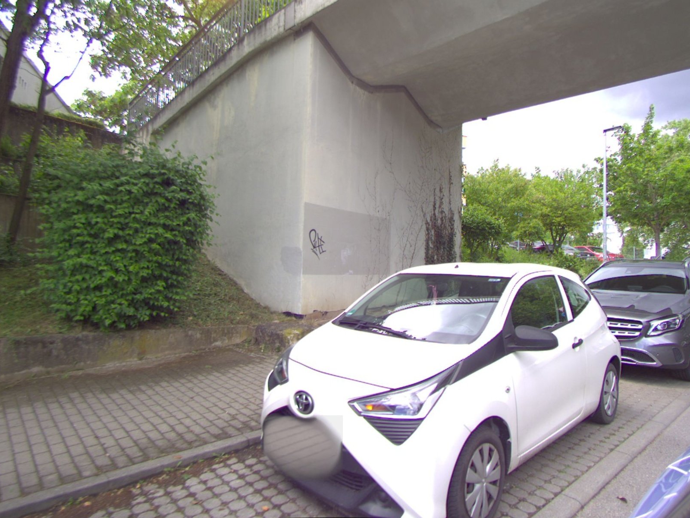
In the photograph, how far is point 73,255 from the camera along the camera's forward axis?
5.17m

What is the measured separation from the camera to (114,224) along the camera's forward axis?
5.29m

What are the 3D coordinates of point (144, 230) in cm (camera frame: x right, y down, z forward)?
(-256, -36, 543)

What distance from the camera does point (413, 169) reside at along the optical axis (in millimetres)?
9662

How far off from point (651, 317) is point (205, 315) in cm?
610

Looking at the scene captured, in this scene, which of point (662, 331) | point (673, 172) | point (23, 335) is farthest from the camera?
point (673, 172)

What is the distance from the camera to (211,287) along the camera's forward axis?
7.76 m

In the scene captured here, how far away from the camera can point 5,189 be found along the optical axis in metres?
8.61

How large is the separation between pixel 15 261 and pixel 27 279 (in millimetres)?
1034

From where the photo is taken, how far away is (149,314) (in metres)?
5.93

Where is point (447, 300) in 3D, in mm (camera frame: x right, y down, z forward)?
(1118, 432, 4685)

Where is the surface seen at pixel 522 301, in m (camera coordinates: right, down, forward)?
(1.53, 0.35, 3.72)

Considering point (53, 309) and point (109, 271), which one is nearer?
point (109, 271)

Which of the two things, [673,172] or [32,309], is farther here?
[673,172]

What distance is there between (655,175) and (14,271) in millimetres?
27613

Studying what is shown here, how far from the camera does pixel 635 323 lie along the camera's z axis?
209 inches

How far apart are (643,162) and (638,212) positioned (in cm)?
292

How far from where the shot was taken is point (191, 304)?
698cm

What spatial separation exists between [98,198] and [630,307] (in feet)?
22.0

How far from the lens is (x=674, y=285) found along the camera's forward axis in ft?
23.0

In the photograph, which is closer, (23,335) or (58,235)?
(23,335)

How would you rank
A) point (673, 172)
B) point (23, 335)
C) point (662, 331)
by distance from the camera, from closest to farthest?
point (23, 335)
point (662, 331)
point (673, 172)

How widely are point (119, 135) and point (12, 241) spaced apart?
4.45 m
